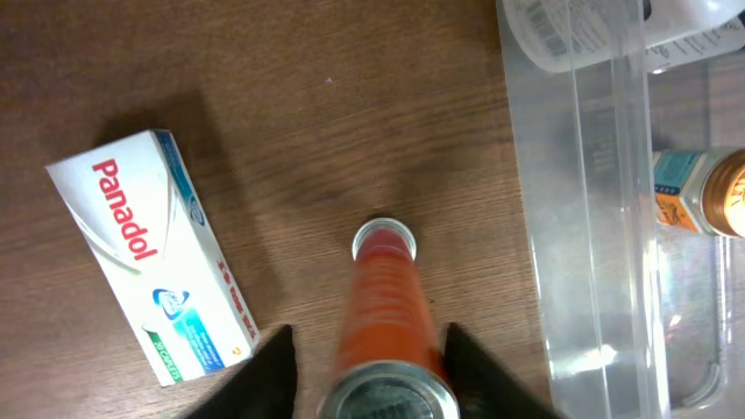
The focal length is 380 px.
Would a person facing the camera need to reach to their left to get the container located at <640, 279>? yes
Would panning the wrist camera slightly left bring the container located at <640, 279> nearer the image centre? no
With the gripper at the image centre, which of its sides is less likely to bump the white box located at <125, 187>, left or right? right
